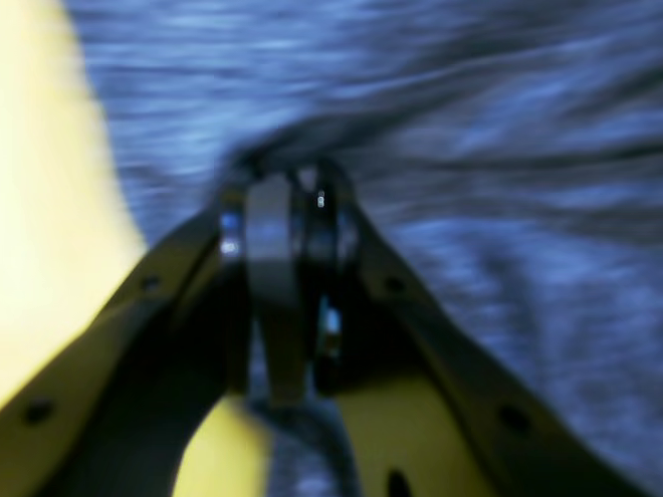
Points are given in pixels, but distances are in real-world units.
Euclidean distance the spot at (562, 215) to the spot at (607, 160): 17 millimetres
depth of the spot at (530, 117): 140 millimetres
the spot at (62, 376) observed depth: 65 millimetres
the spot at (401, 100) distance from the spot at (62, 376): 106 millimetres
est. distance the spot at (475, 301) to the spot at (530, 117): 48 millimetres
